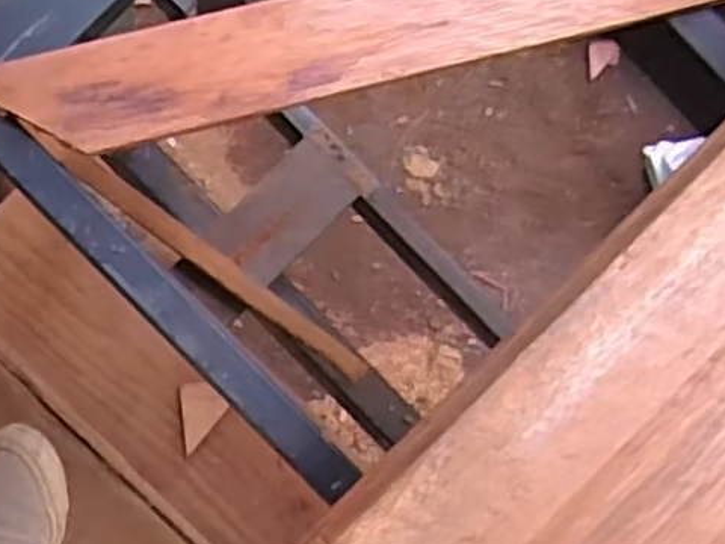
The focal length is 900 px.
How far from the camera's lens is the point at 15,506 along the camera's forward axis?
792 millimetres

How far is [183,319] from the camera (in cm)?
55.3

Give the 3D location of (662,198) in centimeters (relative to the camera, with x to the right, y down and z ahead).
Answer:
(15.1, -3.6, 50.5)

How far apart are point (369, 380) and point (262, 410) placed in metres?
0.430

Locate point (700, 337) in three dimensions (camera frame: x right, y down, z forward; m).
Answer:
(0.167, 0.035, 0.492)

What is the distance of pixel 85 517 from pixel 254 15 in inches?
22.52

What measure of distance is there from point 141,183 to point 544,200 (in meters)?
0.907

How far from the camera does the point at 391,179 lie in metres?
1.720

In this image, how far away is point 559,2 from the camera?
593 millimetres

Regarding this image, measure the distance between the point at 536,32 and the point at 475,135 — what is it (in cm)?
114.4

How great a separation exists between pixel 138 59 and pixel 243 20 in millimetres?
69

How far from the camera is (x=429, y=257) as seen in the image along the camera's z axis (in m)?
1.013

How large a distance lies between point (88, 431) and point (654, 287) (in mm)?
613

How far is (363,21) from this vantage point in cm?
57.0

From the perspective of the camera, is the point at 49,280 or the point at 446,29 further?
the point at 49,280

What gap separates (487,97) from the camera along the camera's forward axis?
1.717 meters

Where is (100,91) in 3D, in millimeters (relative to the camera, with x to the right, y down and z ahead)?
(-158, -108, 533)

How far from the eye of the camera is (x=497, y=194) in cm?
172.2

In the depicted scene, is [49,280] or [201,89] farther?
[49,280]

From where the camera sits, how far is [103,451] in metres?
0.898

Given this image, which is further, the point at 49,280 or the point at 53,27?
the point at 49,280
